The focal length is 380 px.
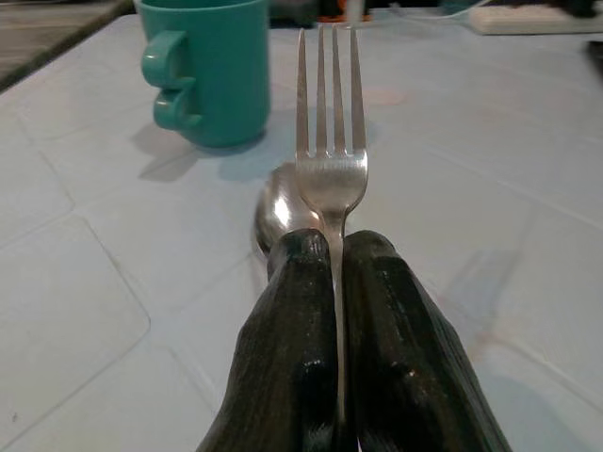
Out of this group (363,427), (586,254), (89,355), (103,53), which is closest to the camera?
(363,427)

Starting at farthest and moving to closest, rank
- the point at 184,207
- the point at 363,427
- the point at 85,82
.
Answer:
the point at 85,82 → the point at 184,207 → the point at 363,427

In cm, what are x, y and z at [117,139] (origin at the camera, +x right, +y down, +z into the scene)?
(-14.2, -6.0, 29.0)

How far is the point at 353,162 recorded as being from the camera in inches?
4.59

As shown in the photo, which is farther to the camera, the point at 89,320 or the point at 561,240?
the point at 561,240

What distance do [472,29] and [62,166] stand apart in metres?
0.492

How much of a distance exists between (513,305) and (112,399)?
0.543ft

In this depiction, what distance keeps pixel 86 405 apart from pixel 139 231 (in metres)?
0.095

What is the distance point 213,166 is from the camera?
256 millimetres

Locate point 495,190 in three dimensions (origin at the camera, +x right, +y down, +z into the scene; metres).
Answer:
(0.115, -0.017, 0.229)

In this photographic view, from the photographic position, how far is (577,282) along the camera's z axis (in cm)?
17.4

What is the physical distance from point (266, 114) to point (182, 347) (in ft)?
0.549

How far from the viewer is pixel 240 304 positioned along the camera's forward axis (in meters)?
0.169

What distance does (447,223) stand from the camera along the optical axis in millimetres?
206

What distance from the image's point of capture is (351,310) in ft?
0.235

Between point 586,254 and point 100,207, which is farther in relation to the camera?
point 100,207

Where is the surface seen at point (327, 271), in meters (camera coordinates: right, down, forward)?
(0.005, 0.011, 0.076)

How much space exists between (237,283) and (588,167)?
23.2 centimetres

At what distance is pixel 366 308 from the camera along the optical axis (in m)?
0.067

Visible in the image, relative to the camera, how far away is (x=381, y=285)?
69mm

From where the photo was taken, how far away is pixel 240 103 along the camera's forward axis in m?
0.241

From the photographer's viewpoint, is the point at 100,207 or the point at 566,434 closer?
the point at 566,434

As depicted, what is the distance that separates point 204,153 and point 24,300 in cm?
13.9
